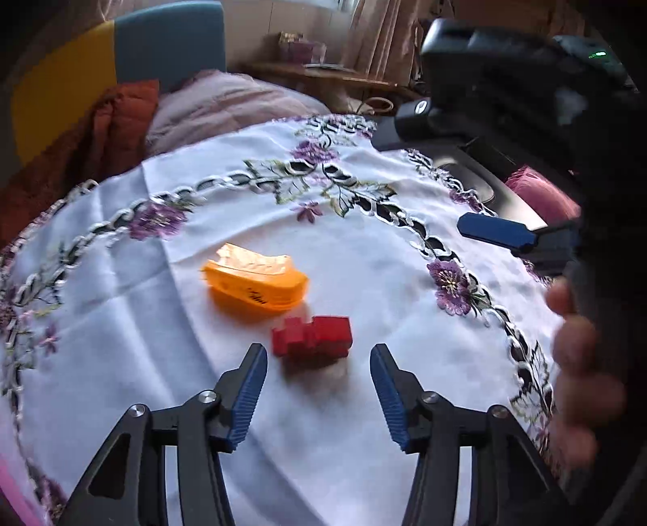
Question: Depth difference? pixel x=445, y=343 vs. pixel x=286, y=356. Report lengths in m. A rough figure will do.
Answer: 0.03 m.

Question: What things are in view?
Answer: Orange boat-shaped toy, red block, embroidered cloth, gripper jaws, hand, chair, curtain

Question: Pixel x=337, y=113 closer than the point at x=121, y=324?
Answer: No.

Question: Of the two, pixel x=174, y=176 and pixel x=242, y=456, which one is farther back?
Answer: Pixel x=174, y=176.

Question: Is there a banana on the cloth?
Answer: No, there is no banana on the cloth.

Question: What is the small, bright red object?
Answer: A toy block

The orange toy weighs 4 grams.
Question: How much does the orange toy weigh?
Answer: 4 grams

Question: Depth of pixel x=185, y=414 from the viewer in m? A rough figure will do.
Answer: 0.06 m.

